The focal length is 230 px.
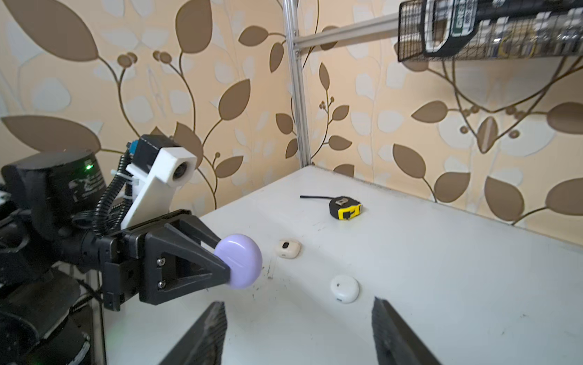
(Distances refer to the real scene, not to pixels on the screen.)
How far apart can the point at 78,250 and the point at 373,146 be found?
0.705 metres

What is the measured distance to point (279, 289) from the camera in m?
0.437

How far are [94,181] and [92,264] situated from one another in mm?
84

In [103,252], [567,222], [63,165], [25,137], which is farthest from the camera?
[25,137]

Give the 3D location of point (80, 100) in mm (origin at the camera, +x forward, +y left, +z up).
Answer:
(525, 466, 169)

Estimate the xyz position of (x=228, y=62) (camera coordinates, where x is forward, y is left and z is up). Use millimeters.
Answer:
(710, 189, 337)

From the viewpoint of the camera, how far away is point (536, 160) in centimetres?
45.4

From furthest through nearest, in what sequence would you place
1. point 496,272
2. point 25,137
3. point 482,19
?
point 25,137 → point 496,272 → point 482,19

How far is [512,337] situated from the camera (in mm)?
312

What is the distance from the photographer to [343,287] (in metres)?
0.401

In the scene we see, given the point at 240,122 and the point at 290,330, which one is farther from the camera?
the point at 240,122

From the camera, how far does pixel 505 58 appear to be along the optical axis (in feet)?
1.093

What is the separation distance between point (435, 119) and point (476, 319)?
414 millimetres

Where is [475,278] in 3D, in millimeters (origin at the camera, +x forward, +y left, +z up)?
(401, -321, -155)

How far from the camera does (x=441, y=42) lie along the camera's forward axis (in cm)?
38.7

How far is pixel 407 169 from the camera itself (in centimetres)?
67.2

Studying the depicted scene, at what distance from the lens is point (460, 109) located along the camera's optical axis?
0.525m

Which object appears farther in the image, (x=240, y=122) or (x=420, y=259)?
(x=240, y=122)

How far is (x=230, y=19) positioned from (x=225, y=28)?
0.030m

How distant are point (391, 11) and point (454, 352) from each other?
25.91 inches

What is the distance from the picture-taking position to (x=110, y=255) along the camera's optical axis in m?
0.215

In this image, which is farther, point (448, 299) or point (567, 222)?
point (567, 222)

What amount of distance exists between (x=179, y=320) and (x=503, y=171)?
707 mm
